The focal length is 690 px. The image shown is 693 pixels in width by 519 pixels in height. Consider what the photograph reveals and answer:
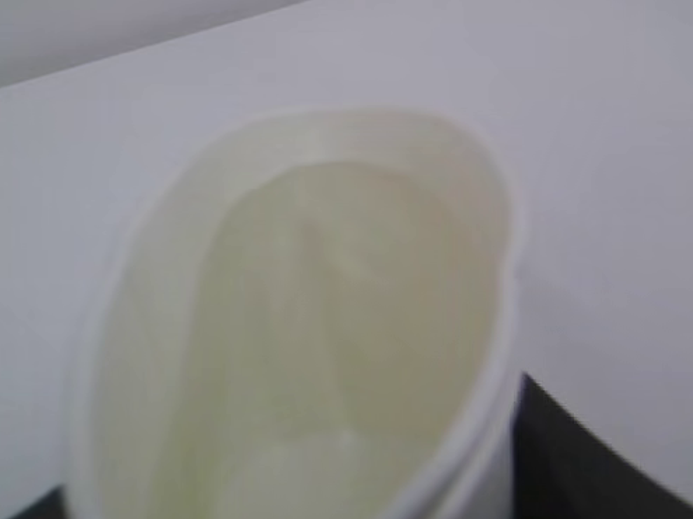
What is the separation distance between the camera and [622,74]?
0.915ft

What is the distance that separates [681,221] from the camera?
0.206 m

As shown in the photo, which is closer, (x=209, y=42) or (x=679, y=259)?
(x=679, y=259)

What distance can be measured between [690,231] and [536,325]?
62 millimetres

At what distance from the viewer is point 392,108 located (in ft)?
0.877

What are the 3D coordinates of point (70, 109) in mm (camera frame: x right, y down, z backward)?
(-118, -64, -295)

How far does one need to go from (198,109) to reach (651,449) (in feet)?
0.696

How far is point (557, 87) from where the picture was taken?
0.902 ft

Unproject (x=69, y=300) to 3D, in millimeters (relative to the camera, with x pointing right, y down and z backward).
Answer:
(-80, 12, -201)

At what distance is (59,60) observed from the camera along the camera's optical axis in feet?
1.132

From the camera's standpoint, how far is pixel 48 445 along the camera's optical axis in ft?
0.534

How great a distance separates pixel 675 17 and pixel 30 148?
0.289m

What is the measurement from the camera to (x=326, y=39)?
0.331 m

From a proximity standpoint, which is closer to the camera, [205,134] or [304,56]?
[205,134]

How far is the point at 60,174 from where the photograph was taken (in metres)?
0.255

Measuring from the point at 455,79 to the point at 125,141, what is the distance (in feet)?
0.451

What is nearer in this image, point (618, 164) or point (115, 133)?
point (618, 164)
